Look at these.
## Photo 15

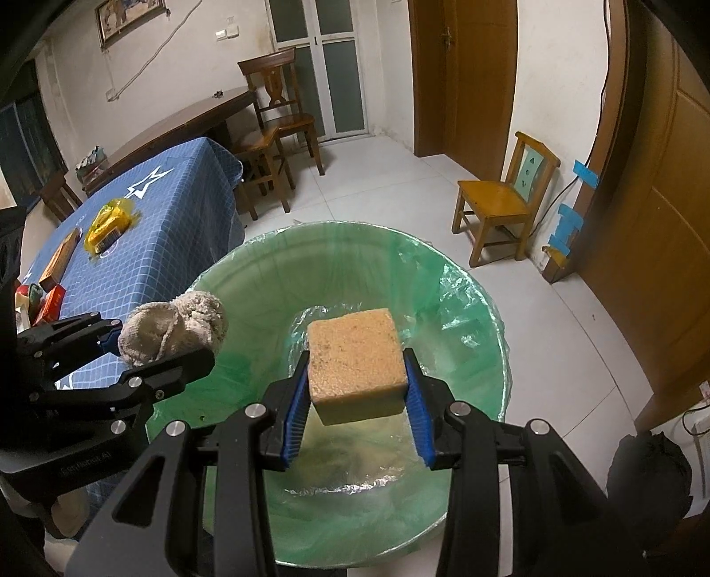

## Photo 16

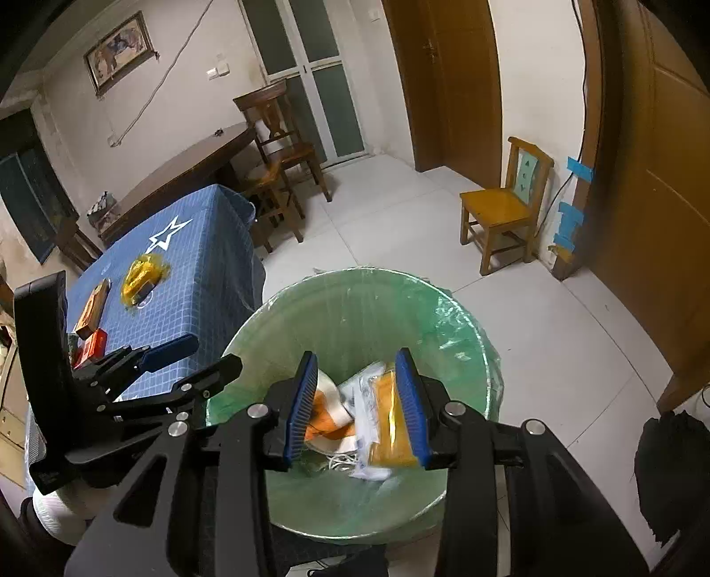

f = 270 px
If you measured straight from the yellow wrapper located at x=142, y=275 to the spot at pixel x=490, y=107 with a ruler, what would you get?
around 1575 millimeters

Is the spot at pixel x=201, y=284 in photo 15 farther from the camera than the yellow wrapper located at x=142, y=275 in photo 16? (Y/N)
N

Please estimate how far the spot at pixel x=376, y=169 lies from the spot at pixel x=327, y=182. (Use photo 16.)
around 408 millimeters

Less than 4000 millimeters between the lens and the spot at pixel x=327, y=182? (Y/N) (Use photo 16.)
Y

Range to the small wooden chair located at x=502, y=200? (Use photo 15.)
around 919 millimeters

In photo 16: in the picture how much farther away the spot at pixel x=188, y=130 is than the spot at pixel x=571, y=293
around 644 millimeters

